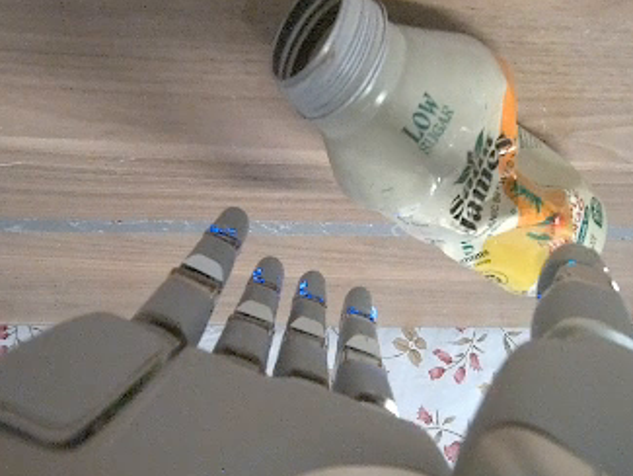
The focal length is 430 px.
In this image, the depth of the point at (398, 334) is roughly 21 inches.
The camera is separated from the point at (372, 270) by 15 inches.
Of the point at (433, 334) and the point at (100, 47), the more distant from the viewpoint is the point at (433, 334).
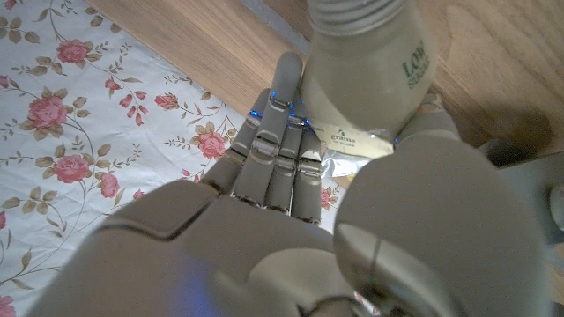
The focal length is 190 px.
In this image, the depth of the point at (188, 82) is roughly 17 inches.
The camera is separated from the point at (159, 18) by 12 inches.
Of the point at (125, 51) and the point at (487, 40), the more distant from the viewpoint is the point at (125, 51).
